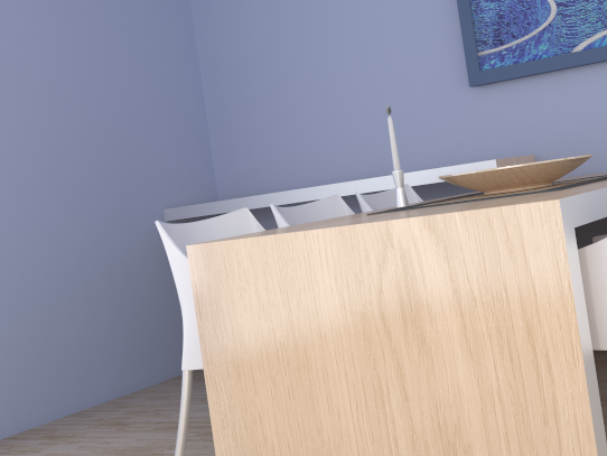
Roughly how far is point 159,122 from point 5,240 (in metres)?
1.19

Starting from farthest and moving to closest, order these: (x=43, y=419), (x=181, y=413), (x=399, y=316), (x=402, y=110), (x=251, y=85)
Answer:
1. (x=251, y=85)
2. (x=402, y=110)
3. (x=43, y=419)
4. (x=181, y=413)
5. (x=399, y=316)

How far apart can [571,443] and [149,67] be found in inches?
140

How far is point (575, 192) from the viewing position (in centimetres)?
231

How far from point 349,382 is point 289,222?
1.19 metres

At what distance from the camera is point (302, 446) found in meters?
2.45

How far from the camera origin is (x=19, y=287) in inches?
169

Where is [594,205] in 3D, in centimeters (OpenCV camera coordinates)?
(66, -5, 222)

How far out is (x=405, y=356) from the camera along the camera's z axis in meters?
2.27

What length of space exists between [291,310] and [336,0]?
285 centimetres

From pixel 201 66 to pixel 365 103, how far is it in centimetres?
106

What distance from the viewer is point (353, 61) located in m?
4.92

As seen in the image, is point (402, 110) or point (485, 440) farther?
point (402, 110)

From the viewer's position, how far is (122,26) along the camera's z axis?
4.97 metres

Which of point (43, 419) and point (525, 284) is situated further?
point (43, 419)

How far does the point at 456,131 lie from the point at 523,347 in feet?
8.72

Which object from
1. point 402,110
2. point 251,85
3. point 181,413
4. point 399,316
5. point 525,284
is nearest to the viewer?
point 525,284

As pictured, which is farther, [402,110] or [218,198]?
[218,198]

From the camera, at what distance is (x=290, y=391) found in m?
2.45

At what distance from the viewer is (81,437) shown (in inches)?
155

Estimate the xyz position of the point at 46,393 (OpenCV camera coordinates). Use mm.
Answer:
(-1103, 709, 4354)

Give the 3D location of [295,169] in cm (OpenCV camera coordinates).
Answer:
(-4, -30, 518)

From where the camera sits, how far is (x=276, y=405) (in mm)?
2479
